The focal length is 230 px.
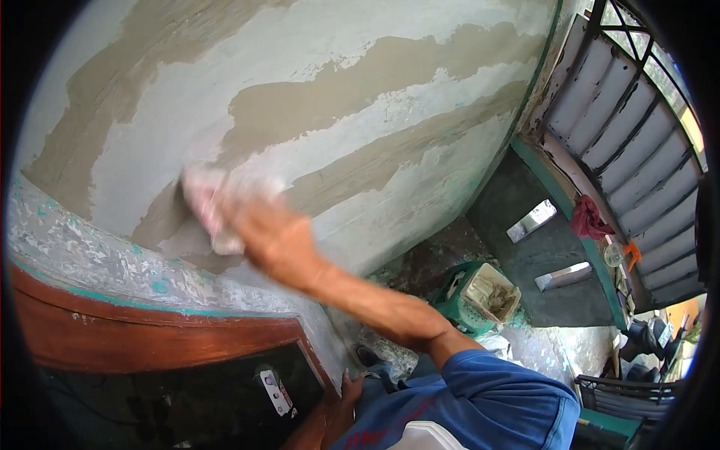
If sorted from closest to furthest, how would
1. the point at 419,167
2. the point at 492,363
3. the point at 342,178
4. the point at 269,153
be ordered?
the point at 492,363, the point at 269,153, the point at 342,178, the point at 419,167

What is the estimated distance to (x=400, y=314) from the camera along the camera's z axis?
32.8cm

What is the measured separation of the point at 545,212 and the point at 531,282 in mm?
449

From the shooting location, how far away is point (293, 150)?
1.103 feet

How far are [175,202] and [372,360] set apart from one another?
1289 mm

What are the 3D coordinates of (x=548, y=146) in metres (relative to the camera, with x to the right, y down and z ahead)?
(0.724, -0.323, 0.636)

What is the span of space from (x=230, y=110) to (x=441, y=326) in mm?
432

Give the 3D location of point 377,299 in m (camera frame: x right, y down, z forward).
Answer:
(0.023, 0.100, 0.323)

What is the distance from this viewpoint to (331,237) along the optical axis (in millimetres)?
694

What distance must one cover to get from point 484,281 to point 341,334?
94.2 cm

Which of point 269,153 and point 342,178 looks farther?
point 342,178

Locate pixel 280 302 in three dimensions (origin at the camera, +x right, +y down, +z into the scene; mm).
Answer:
(-313, 280, 825)

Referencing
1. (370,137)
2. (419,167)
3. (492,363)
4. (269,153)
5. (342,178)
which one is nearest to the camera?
(492,363)

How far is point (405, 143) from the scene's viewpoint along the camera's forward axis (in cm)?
47.9

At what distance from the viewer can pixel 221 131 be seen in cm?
23.4

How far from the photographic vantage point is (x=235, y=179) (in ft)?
0.974

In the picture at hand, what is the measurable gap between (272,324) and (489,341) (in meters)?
1.240

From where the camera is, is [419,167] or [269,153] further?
[419,167]

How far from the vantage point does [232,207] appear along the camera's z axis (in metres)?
0.242

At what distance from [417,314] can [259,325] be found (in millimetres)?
505

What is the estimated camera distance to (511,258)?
4.071 feet

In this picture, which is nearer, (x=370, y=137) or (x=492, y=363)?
(x=492, y=363)

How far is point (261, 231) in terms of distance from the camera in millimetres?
240
